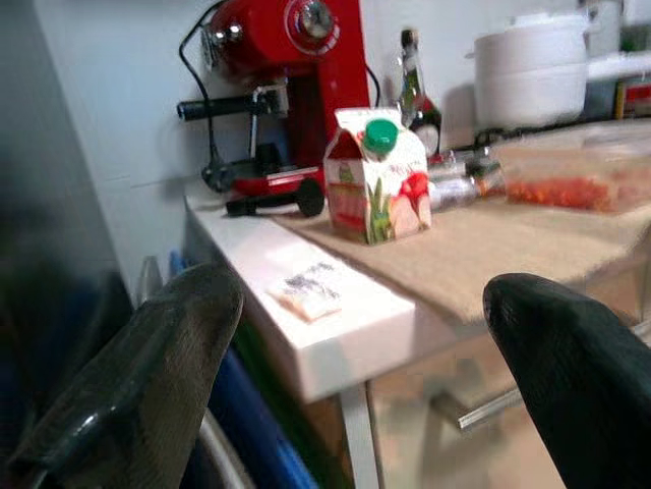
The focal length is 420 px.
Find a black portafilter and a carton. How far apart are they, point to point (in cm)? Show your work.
Black portafilter: pixel (308, 196), depth ≈ 46.8 cm
Carton: pixel (378, 198), depth ≈ 33.3 cm
Offset across the image ≈ 6.5 cm
Depth offset = 46.8 − 33.3 = 13.5 cm
Total distance = √(offset across the image² + depth offset²) = √(6.5² + 13.5²) = 15.0 cm
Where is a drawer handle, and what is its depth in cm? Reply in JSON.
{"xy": [462, 417], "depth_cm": 29.3}
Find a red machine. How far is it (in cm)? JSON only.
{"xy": [301, 46], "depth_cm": 53.3}
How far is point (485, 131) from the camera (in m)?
0.798
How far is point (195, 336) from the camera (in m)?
0.076
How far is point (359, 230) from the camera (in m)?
0.349
